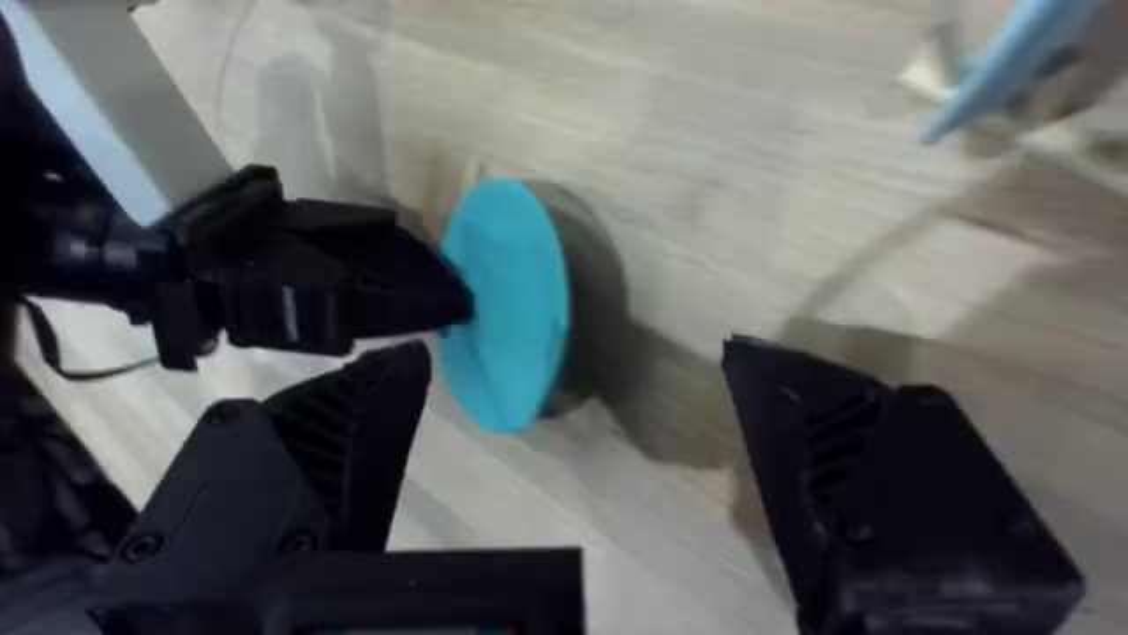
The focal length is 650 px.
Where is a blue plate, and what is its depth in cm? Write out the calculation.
Location: (508, 300)
Edges: (498, 433), (511, 181)
Size in the image = √((511 - 498)² + (433 - 181)²) = 252 px
Physical size ≈ 11.2 cm
Distance = focal length × physical size / size in the image = 650 × 11.2 / 252 = 28.9 cm
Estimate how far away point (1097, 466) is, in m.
0.194
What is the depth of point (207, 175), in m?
0.297
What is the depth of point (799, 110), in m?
0.237
